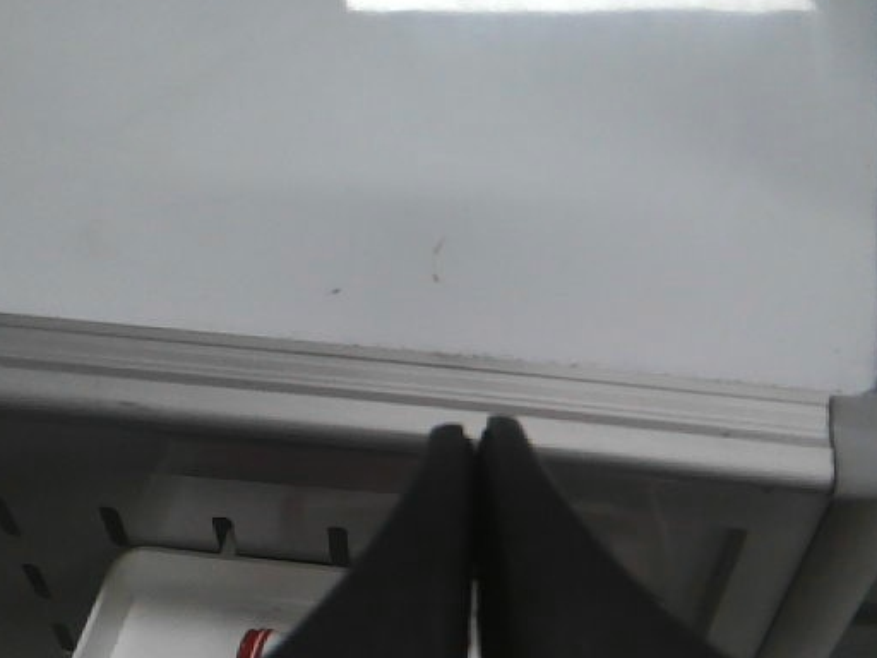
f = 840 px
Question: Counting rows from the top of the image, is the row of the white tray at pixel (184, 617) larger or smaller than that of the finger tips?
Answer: The row number is larger for the white tray at pixel (184, 617).

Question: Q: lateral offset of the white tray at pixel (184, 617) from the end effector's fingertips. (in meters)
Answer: Approximately 0.105 meters left.

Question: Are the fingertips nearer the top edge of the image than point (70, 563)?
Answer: Yes.

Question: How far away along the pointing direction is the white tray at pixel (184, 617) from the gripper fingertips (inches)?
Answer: About 5.6 inches, forward only.

